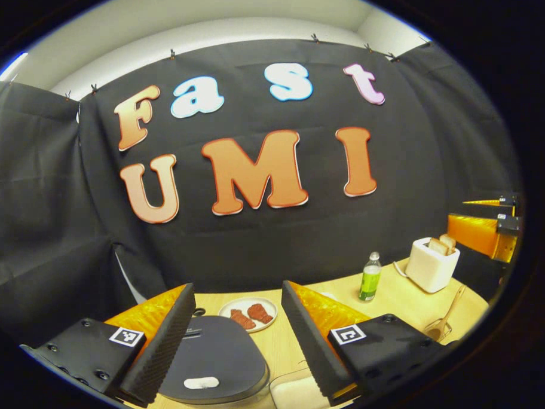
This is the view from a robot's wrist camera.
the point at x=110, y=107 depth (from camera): 61 centimeters
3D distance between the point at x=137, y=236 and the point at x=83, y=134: 77 centimeters
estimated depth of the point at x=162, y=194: 70 centimeters
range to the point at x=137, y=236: 79 centimeters
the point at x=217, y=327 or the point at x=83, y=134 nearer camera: the point at x=217, y=327
